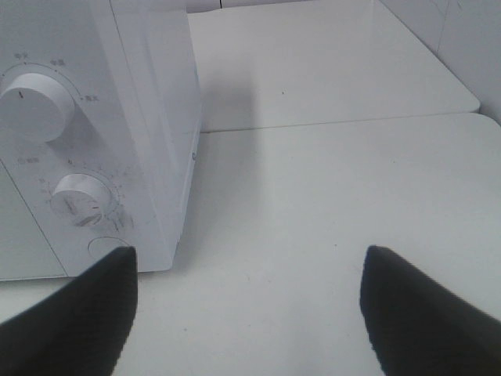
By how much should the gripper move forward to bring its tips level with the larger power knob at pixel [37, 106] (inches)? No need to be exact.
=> 5
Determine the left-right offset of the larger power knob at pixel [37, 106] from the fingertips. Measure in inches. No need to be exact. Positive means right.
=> -5
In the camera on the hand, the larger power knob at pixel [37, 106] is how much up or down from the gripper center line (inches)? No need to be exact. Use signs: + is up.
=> 1
